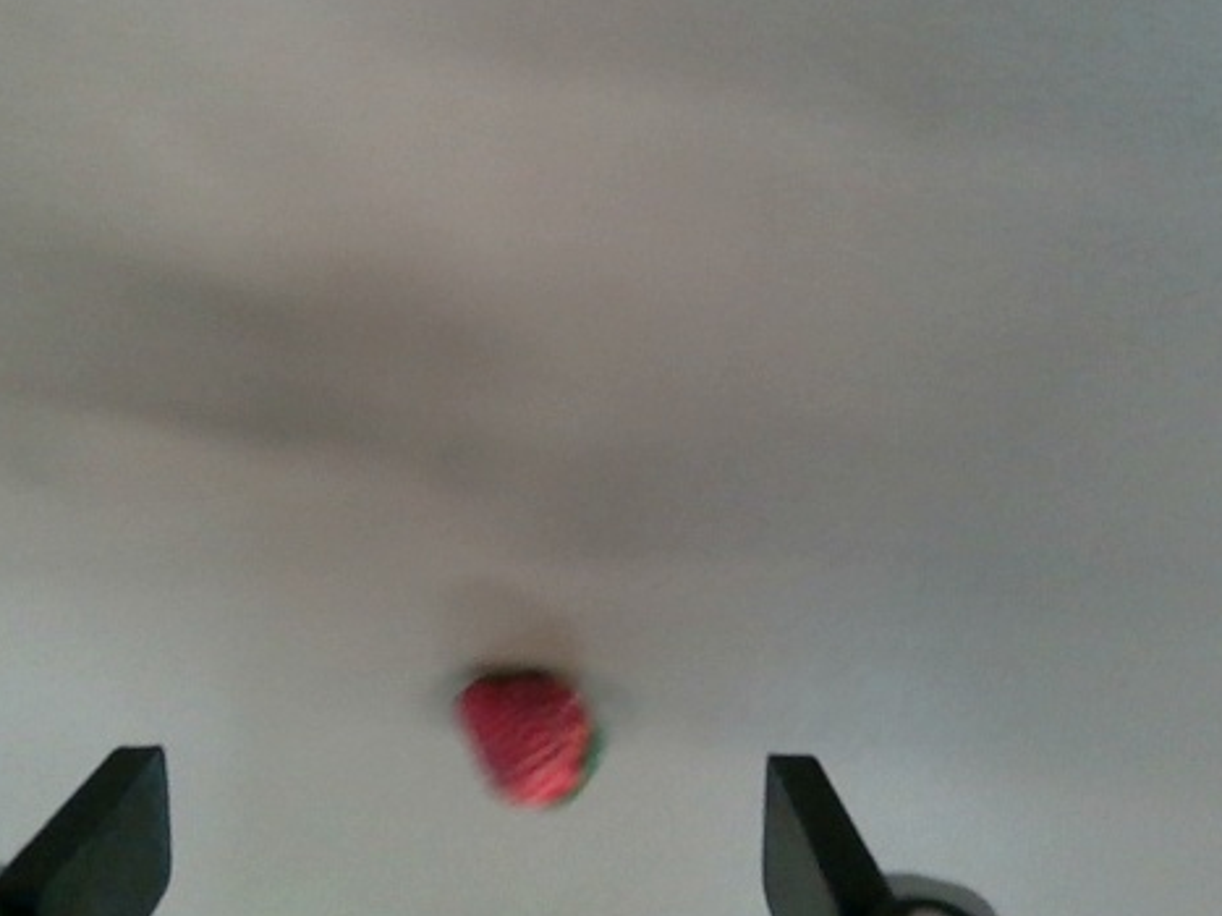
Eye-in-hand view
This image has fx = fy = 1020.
(1) the red strawberry, width
[millimetres]
Solution: 31 millimetres
(2) I'd like the distance from the camera to the red strawberry. [millimetres]
Solution: 255 millimetres
